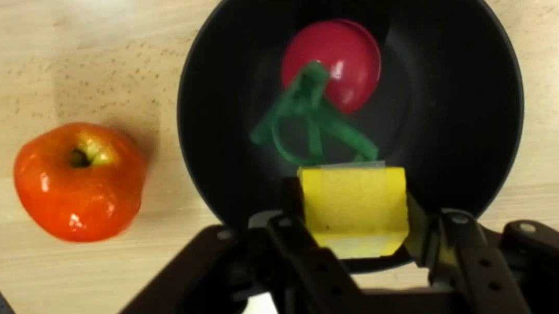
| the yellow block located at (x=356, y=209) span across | 4 cm |
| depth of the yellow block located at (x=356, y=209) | 15 cm |
